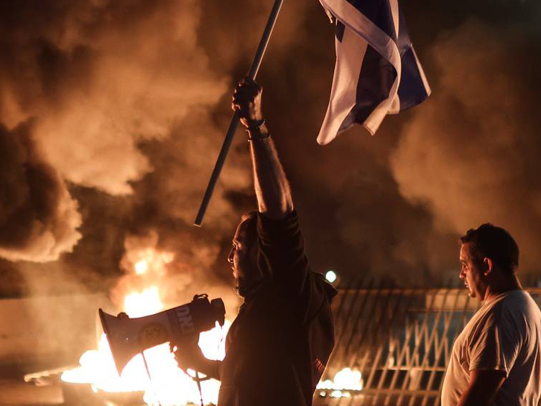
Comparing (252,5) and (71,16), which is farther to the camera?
(252,5)

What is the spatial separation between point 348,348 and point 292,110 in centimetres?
380

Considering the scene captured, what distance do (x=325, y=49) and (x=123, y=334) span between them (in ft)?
33.0

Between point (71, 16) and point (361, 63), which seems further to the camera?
point (71, 16)

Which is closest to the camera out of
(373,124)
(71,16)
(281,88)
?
(373,124)

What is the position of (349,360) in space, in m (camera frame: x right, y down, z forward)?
(0.85, 1.69, 10.96)

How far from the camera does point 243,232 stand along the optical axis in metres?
3.54

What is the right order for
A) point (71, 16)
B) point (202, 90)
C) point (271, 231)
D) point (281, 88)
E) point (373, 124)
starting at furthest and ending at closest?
point (281, 88) → point (202, 90) → point (71, 16) → point (373, 124) → point (271, 231)

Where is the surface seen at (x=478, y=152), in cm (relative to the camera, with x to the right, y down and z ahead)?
(218, -52, 1094)

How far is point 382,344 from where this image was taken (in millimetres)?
10948

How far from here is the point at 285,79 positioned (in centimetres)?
1346

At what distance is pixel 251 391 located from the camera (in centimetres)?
333

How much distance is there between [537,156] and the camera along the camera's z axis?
10.7 m

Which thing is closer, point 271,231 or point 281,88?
point 271,231

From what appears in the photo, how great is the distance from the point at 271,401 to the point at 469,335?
0.93 meters

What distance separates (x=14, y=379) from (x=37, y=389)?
0.95 m

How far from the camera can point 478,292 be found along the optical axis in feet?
13.3

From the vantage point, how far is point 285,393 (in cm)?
334

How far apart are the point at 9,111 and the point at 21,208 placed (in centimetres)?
92

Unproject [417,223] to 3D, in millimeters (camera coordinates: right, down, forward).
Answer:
(1912, 271, 13453)

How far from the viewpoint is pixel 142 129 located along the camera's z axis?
10.7m

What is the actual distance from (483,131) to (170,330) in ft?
25.9

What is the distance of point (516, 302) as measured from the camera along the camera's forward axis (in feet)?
12.6
